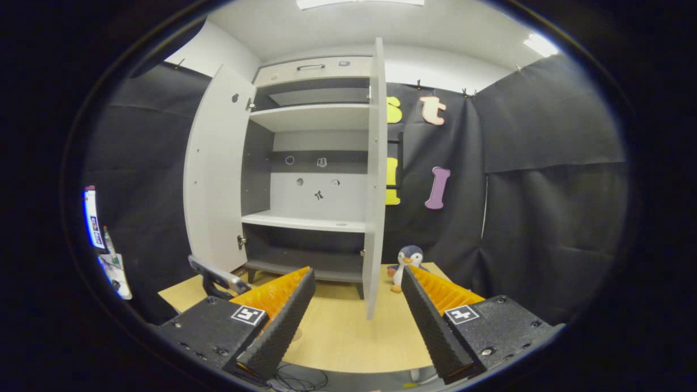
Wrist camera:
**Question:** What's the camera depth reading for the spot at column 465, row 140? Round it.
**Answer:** 1.00 m.

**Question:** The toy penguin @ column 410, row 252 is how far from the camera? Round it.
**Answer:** 0.70 m.

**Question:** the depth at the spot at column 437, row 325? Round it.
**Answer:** 0.06 m.

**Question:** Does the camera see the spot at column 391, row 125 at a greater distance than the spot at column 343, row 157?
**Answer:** Yes.

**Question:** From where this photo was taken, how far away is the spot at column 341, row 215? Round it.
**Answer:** 0.84 m.

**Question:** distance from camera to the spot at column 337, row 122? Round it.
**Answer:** 0.71 m.

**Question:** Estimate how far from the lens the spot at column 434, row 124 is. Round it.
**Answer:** 1.02 m.

